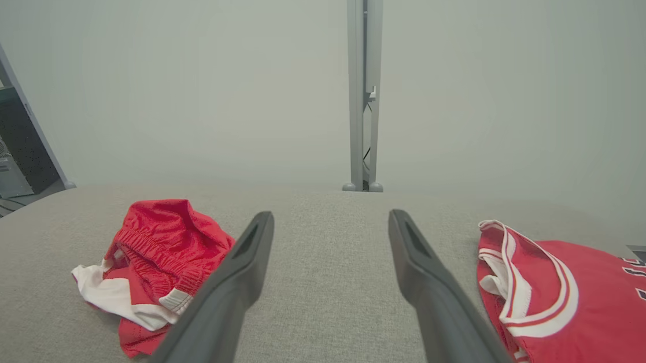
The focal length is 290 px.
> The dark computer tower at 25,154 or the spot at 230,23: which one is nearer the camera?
The spot at 230,23 is nearer.
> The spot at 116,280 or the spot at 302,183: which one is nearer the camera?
The spot at 116,280 is nearer.
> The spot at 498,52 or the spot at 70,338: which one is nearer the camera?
The spot at 70,338 is nearer.
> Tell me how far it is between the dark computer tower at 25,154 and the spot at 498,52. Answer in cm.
About 209.5 cm, straight-line.
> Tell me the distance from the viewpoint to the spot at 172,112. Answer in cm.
Estimated at 79.6 cm.
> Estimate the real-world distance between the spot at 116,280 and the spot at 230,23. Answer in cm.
Somewhere around 61.1 cm.
